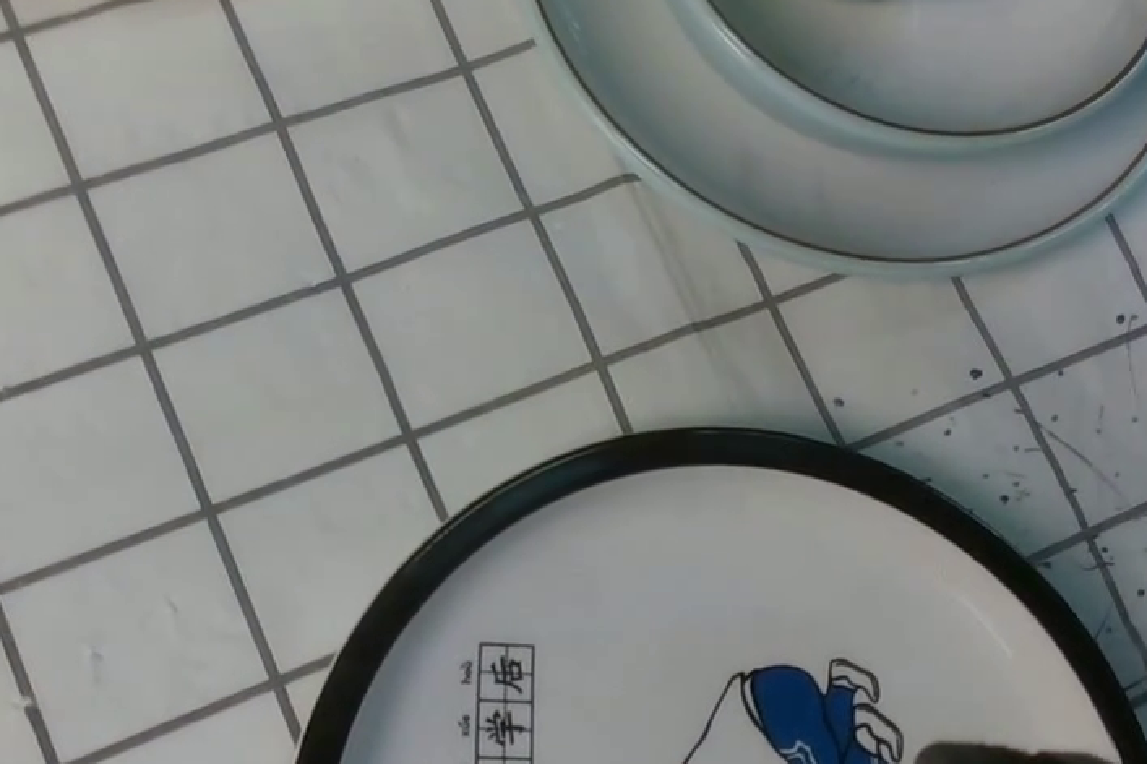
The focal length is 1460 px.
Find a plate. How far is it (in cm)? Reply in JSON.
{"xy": [657, 665], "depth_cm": 32.0}
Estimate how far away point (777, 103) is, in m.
0.324
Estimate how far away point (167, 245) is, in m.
0.328
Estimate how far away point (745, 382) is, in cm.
34.5
